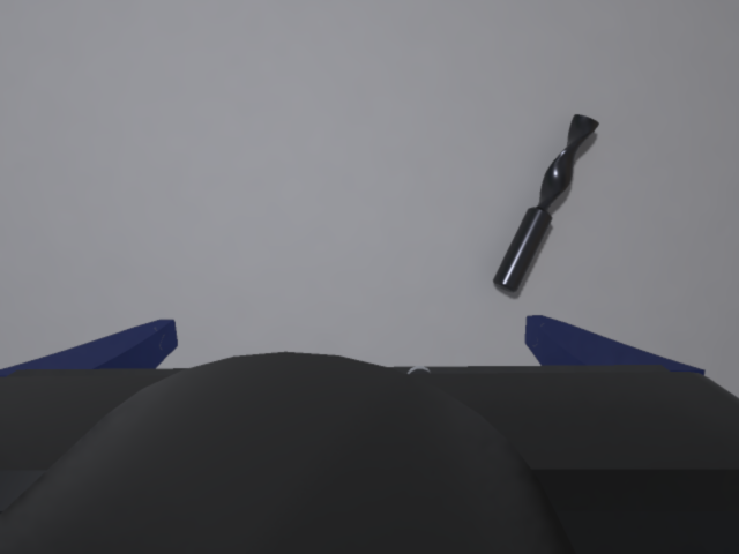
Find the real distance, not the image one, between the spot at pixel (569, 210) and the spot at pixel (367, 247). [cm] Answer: Approximately 9.9 cm.
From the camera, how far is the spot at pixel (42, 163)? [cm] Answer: Approximately 21.2 cm.
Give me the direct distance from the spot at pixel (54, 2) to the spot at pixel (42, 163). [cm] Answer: Approximately 7.5 cm.
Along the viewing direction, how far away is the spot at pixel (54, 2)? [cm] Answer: Approximately 21.3 cm.
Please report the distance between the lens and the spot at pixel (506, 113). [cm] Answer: Approximately 22.0 cm.
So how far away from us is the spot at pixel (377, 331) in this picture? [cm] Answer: Approximately 21.6 cm.
